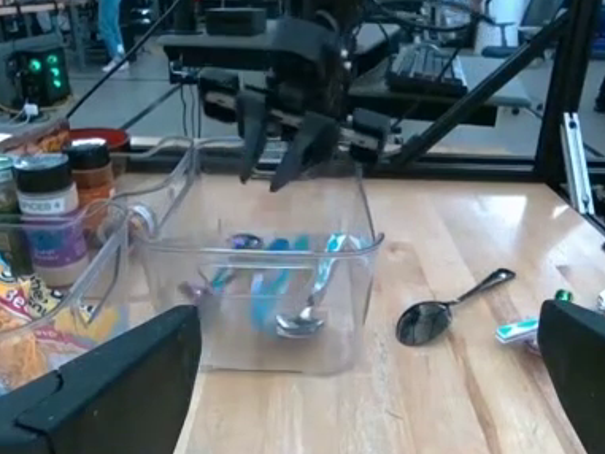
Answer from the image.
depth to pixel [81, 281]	318 mm
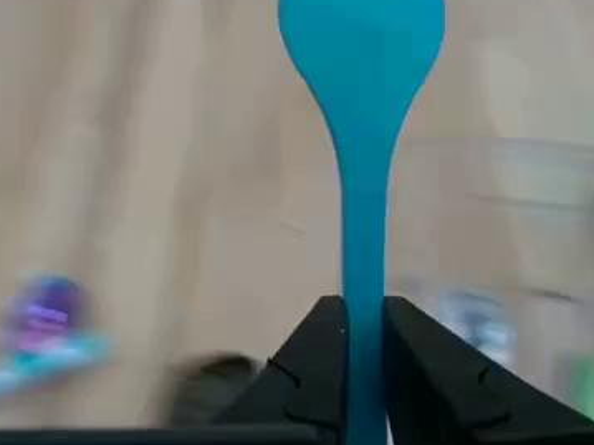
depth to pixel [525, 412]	60 mm
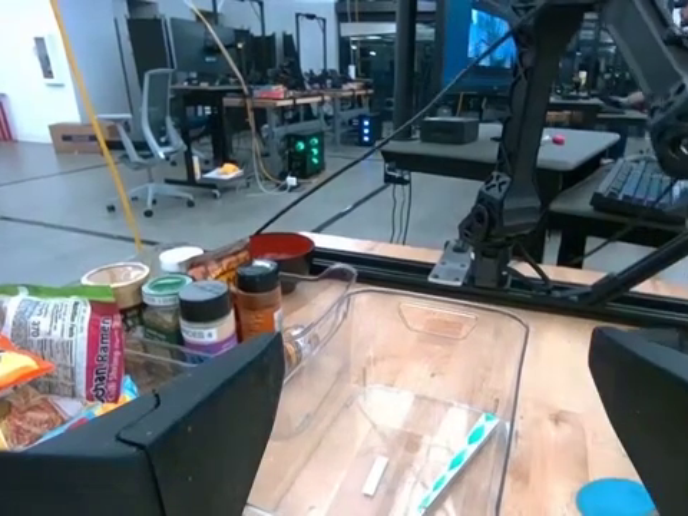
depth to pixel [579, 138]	1197 mm
